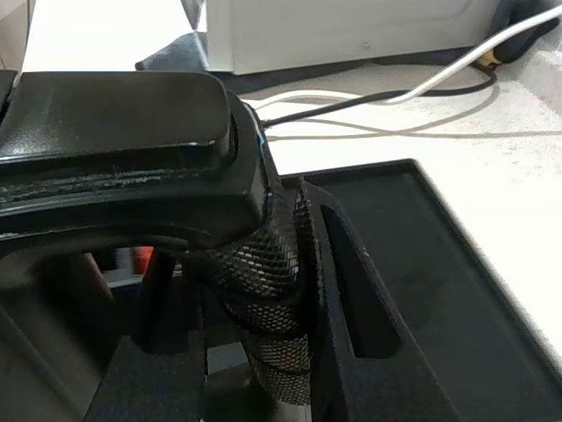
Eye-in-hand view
Between the surface at column 92, row 110 and the surface at column 486, row 73, the one closer to the camera is the surface at column 92, row 110.
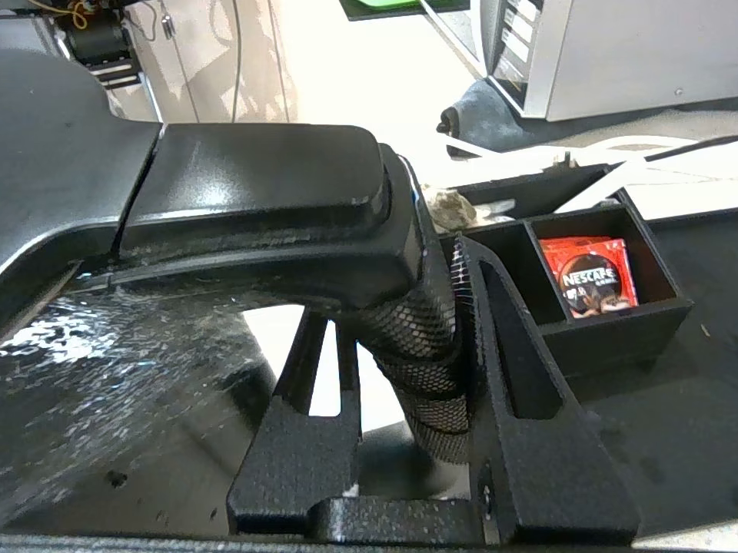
Between the surface at column 64, row 23 and the surface at column 576, row 307, the one closer to the camera is the surface at column 576, row 307.
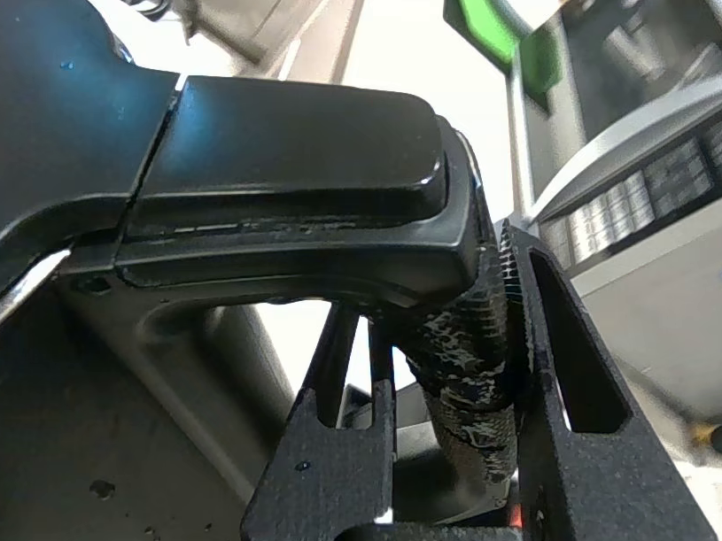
Between the surface at column 404, row 119 and the surface at column 480, row 35, the one closer to the camera is the surface at column 404, row 119.
